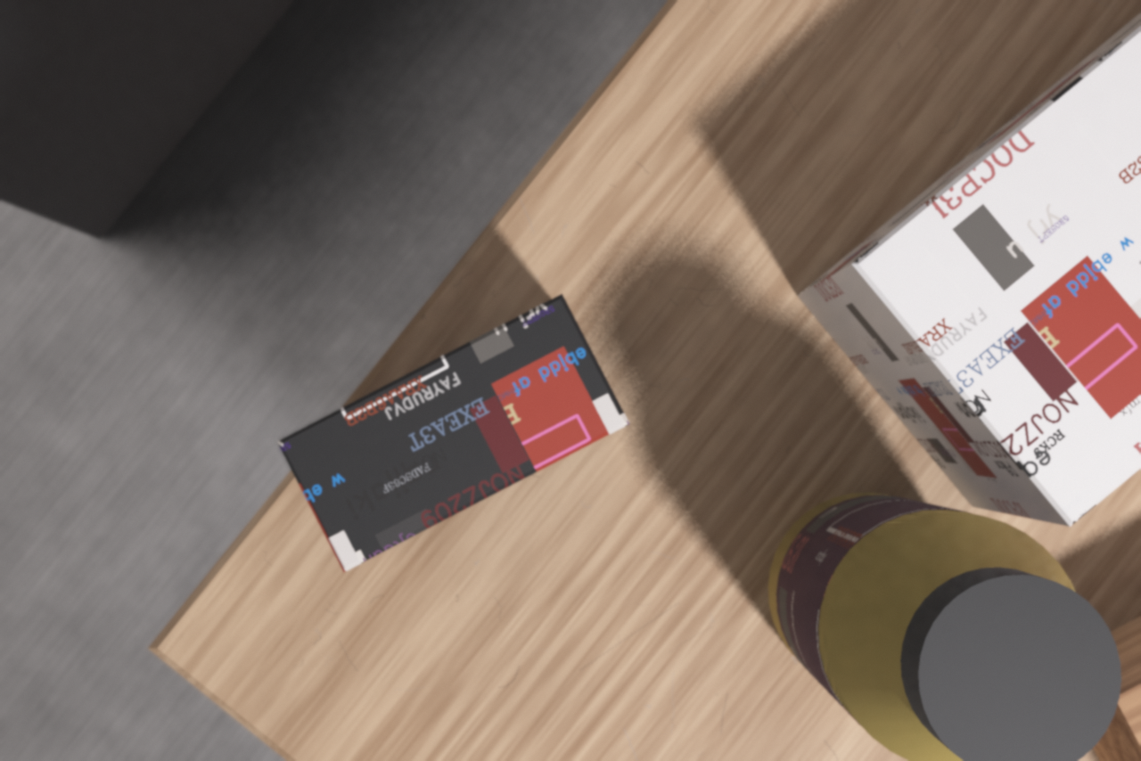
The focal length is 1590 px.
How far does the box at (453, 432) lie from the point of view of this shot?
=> approximately 303 millimetres
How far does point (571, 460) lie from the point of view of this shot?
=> approximately 361 millimetres
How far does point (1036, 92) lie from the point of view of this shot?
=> approximately 363 millimetres
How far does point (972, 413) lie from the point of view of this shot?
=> approximately 292 millimetres
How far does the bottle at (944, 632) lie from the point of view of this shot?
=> approximately 236 millimetres
